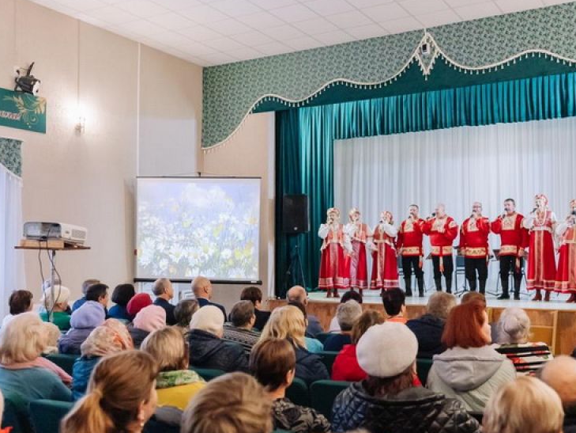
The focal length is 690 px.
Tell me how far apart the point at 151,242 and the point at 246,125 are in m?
2.18

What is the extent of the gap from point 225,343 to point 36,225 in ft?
12.7

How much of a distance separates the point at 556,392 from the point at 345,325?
2679mm

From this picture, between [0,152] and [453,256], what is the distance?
532 centimetres

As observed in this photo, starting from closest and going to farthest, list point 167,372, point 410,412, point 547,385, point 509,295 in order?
point 547,385 → point 410,412 → point 167,372 → point 509,295

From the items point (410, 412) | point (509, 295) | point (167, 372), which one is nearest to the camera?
point (410, 412)

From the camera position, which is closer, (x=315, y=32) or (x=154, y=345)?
(x=154, y=345)

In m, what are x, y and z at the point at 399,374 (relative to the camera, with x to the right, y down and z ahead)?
(0.35, 0.50, 2.15)

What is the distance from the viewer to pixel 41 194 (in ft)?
26.0

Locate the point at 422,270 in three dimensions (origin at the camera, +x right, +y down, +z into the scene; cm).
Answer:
(175, 70, 880)

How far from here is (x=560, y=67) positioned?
7.44 m

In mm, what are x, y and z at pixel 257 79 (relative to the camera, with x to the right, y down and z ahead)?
(-423, -1919, 9745)

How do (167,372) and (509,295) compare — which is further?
(509,295)

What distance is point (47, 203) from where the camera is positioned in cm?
800

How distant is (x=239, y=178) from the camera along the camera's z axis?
9.10m

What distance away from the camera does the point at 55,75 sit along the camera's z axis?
8.11 m

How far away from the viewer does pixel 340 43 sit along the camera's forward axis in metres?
8.98

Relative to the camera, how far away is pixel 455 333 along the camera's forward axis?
107 inches

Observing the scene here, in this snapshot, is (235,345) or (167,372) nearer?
(167,372)

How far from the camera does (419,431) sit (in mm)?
1979

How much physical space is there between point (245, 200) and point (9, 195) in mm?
2809

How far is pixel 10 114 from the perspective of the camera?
7582 mm

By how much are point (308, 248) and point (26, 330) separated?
7103 mm
